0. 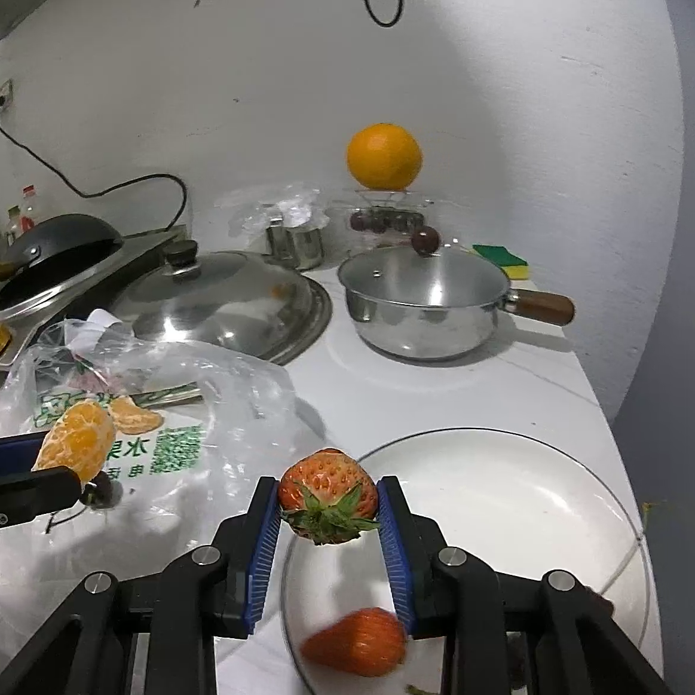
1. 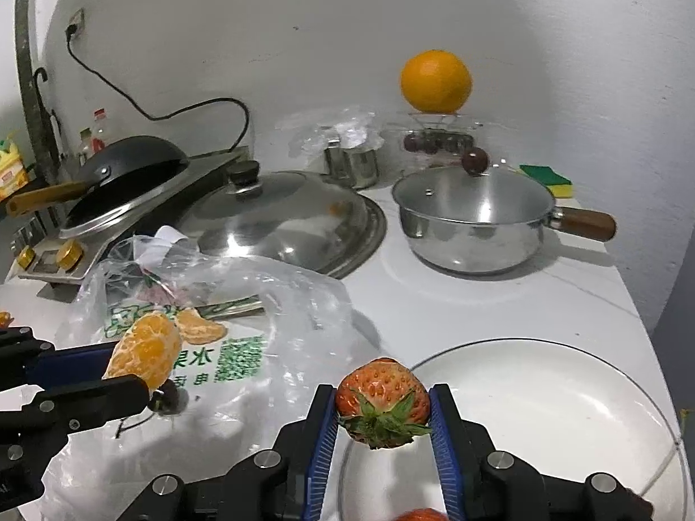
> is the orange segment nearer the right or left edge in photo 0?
left
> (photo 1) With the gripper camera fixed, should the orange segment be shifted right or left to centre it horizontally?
right
